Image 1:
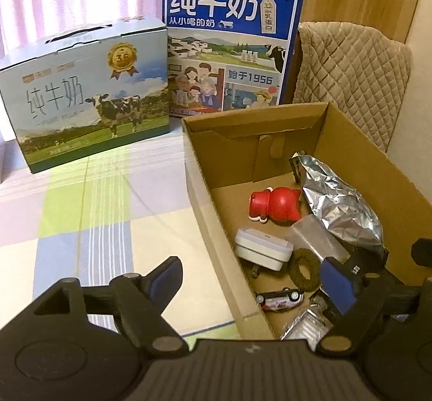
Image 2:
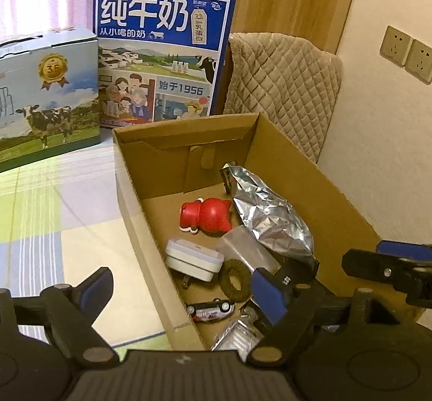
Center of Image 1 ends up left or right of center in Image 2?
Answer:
left
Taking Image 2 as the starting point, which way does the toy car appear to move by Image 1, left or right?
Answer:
right
